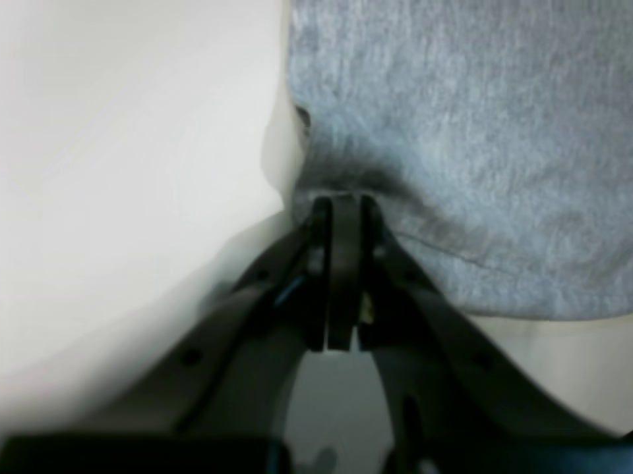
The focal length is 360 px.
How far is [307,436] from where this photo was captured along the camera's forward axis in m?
0.142

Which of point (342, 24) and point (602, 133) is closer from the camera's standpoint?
point (342, 24)

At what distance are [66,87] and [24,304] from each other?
0.196 ft

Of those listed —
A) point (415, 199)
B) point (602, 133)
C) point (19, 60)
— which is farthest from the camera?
point (602, 133)

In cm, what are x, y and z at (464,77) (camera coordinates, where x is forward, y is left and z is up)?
(14.7, -6.3, 6.8)

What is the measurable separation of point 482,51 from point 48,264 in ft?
0.574

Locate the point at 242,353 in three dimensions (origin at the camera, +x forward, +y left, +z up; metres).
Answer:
(0.067, 0.013, -0.022)

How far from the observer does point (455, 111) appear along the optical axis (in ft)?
0.486

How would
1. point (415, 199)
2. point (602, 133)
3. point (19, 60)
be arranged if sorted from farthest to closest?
point (602, 133) → point (415, 199) → point (19, 60)

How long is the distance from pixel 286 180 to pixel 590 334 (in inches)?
8.23

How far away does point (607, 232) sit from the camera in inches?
7.55

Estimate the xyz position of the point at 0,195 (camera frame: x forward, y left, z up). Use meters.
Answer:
(0.098, 0.081, 0.011)

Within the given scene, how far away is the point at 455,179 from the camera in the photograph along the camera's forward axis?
0.151 meters

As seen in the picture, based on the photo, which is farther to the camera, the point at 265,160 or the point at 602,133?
the point at 602,133

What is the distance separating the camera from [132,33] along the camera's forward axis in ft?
0.343

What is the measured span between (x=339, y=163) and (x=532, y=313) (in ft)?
0.432

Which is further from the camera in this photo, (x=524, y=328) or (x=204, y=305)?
(x=524, y=328)

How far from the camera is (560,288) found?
0.181 meters

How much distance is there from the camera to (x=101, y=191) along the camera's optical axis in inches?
4.19

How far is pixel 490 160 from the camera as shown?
157 millimetres

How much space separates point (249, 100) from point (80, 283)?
0.074 metres

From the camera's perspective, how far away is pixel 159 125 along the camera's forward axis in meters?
0.110
